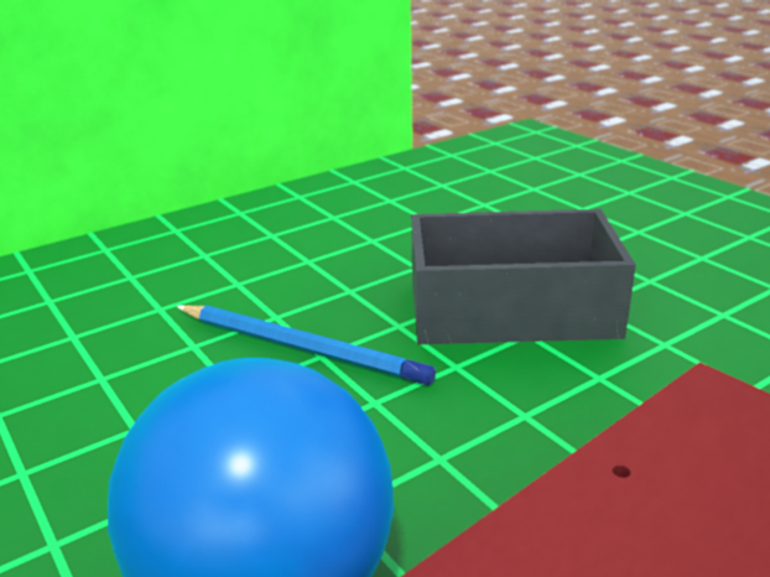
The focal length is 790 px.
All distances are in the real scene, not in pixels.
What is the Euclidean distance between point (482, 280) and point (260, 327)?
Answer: About 0.088 meters.
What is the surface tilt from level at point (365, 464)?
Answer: About 63°.
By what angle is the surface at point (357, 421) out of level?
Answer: About 50°.
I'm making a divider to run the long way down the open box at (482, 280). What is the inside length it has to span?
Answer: About 0.074 meters.
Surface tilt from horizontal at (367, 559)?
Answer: About 88°.
